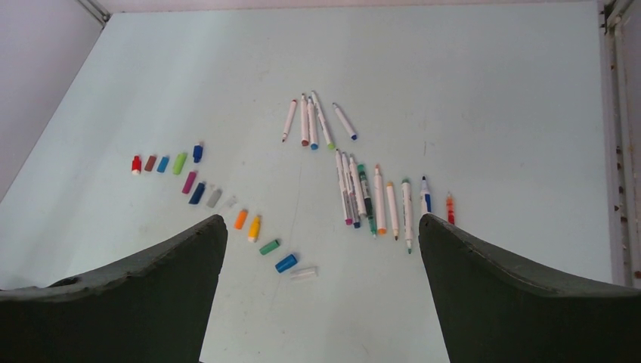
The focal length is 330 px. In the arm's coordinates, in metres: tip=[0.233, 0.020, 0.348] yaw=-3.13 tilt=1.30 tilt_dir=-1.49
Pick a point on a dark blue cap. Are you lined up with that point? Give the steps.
Dark blue cap: at (288, 261)
Spot straight below the gripper: (383, 288)
Gap right in the image ≈ -0.140 m
Gap up in the image ≈ 0.043 m
Image right, in the arm's axes = (cos(yaw), sin(yaw)) = (cos(-3.13), sin(-3.13)) = (-1.000, -0.012)
Image up, in the arm's axes = (-sin(yaw), cos(yaw)) = (0.012, -1.000)
Move = gap right × image right + gap up × image up = -0.140 × (-1.000, -0.012) + 0.043 × (0.012, -1.000) = (0.141, -0.041) m
New position = tip + move = (0.233, 0.020) + (0.141, -0.041) = (0.374, -0.021) m
Distance to move = √(0.141² + (-0.041)²) = 0.147 m
Lined up (within 0.02 m)? 0.147 ≥ 0.02, so no
